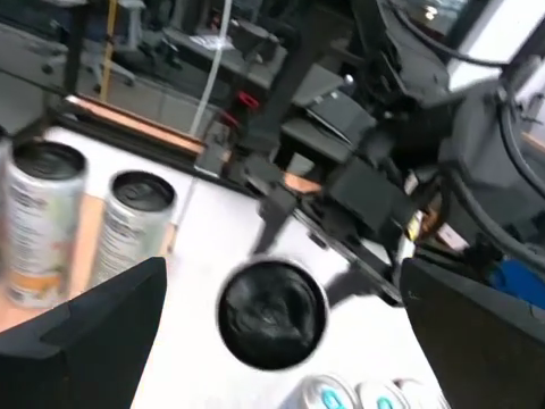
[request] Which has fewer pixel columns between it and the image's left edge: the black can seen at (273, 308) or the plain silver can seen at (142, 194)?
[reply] the plain silver can
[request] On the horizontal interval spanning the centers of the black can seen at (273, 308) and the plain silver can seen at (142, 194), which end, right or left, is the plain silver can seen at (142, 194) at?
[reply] left
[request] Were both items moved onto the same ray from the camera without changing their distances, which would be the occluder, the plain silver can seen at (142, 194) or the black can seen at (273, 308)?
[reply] the black can
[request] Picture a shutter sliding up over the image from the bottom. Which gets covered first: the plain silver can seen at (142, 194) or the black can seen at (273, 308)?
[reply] the black can
